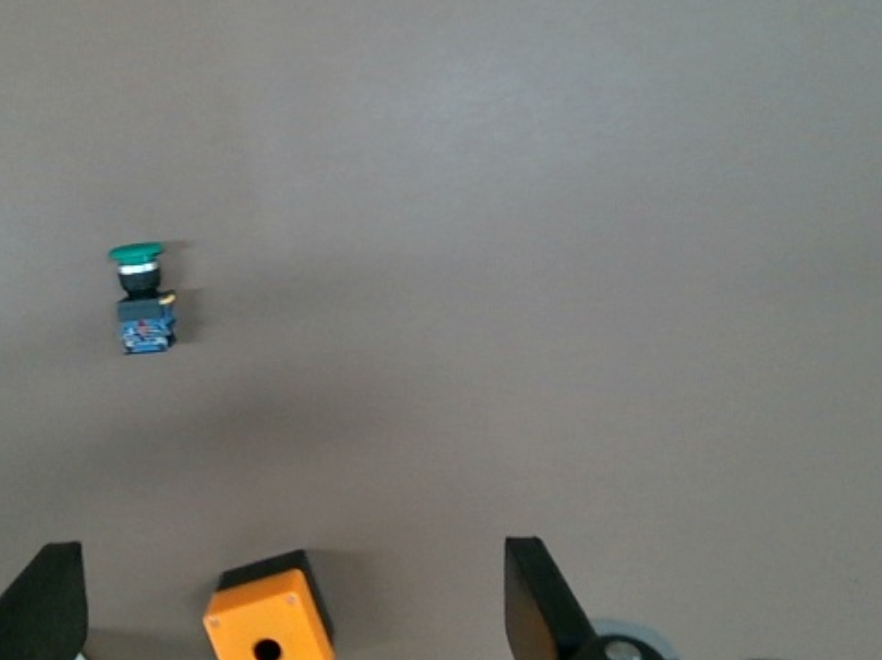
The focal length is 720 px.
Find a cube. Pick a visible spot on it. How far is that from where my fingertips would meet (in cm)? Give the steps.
Where the fingertips would meet: at (295, 550), depth ≈ 16.4 cm
Cube: at (270, 631), depth ≈ 51.3 cm
Ahead = object depth - fingertip depth = 51.3 - 16.4 = 34.9 cm
Right of the fingertips ≈ -4.1 cm
Down from the fingertips ≈ 18.7 cm
Distance = √(ahead² + right² + down²) = √(34.9² + (-4.1)² + 18.7²) = 39.8 cm
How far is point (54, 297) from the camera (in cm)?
54.1
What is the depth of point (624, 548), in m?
0.55
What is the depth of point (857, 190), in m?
0.50
